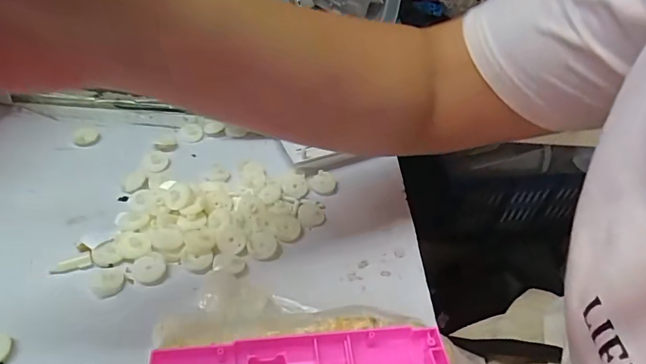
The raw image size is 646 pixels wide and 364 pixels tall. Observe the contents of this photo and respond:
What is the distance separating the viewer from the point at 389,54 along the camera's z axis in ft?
0.895

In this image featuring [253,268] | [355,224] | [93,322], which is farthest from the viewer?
[355,224]

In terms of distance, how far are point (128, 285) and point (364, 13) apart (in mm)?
514

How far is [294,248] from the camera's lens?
0.347m

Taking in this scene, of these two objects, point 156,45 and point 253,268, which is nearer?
point 156,45

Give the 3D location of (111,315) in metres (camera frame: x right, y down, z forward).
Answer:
(-0.144, 0.091, 0.287)

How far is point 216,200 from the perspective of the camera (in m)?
0.359

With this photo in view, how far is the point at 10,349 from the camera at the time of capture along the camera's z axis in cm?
26.1

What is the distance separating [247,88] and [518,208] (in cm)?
90.3

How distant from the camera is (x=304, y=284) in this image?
321 millimetres

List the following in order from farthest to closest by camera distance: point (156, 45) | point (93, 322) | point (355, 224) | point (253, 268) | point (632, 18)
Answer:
point (355, 224) > point (253, 268) > point (93, 322) > point (632, 18) > point (156, 45)

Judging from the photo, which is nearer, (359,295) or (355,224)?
(359,295)

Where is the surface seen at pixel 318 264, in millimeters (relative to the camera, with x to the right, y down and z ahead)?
(-4, 66, 338)

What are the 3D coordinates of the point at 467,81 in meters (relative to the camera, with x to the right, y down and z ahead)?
(0.099, -0.069, 0.289)

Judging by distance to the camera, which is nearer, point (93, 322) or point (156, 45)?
point (156, 45)

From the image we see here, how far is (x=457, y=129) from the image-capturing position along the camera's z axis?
0.306 metres

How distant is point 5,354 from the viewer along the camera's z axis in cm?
25.8

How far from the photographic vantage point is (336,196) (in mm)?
393

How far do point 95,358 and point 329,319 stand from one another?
0.149m

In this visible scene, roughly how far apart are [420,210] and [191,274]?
710mm

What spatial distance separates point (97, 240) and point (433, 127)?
26.6 cm

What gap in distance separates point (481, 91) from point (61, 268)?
32.6 cm

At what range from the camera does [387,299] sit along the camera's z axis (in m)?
0.315
